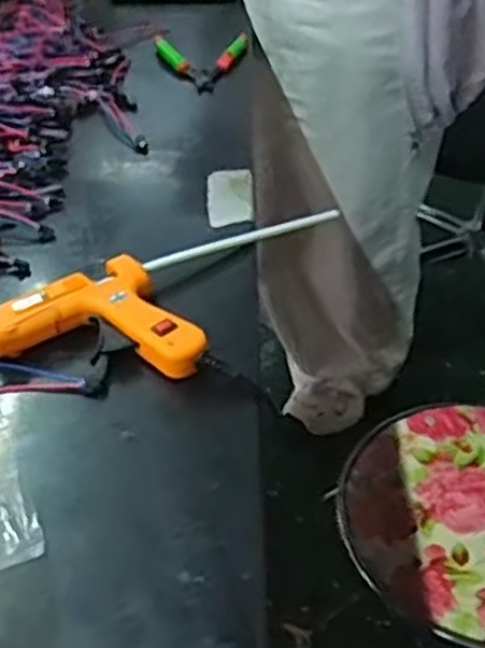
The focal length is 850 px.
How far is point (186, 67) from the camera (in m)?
0.877
